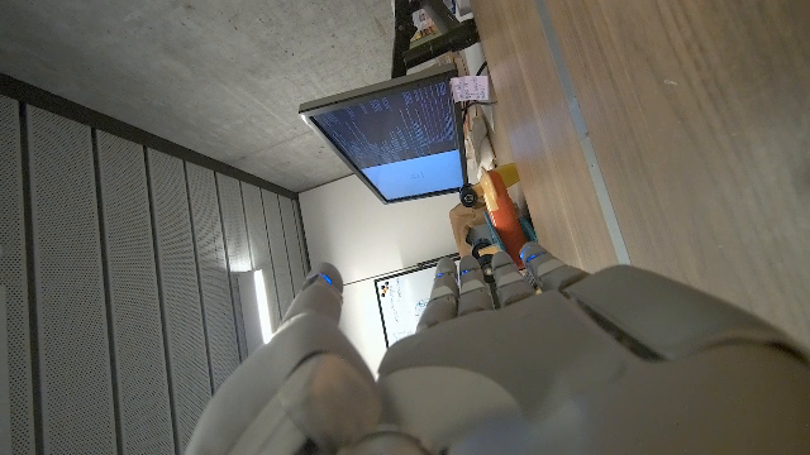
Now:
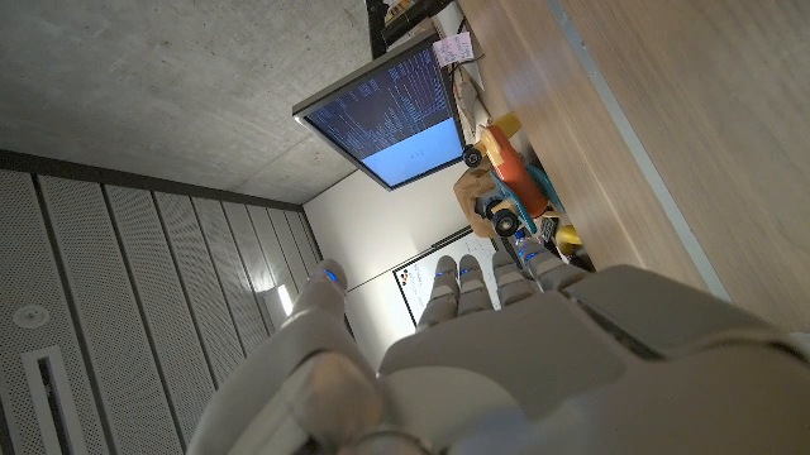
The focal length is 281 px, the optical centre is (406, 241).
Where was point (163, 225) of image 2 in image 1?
[149, 183]
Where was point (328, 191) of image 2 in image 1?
[326, 186]
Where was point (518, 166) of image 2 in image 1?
[511, 216]
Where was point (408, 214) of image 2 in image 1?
[400, 227]
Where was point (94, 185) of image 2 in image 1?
[84, 127]
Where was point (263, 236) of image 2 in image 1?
[251, 217]
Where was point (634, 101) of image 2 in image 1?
[626, 208]
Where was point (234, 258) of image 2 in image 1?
[216, 233]
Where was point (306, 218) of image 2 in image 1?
[299, 207]
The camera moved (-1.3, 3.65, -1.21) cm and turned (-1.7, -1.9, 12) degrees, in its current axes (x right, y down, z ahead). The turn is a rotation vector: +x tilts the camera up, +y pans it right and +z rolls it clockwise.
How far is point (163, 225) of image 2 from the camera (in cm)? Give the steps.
In image 1: (149, 183)
Lens distortion: small
Corrected for the turn = (149, 183) rotated by (1.7, 1.9, -12) degrees = (158, 229)
Parallax in x = 158 - 163 = -5 px, too small to triangulate
Depth ≈ 143.0 cm
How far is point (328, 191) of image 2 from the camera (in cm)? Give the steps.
In image 1: (326, 186)
Lens distortion: small
Corrected for the turn = (326, 186) rotated by (1.7, 1.9, -12) degrees = (325, 195)
Parallax in y = 195 - 191 = 4 px, too small to triangulate
Depth ≈ 260.6 cm
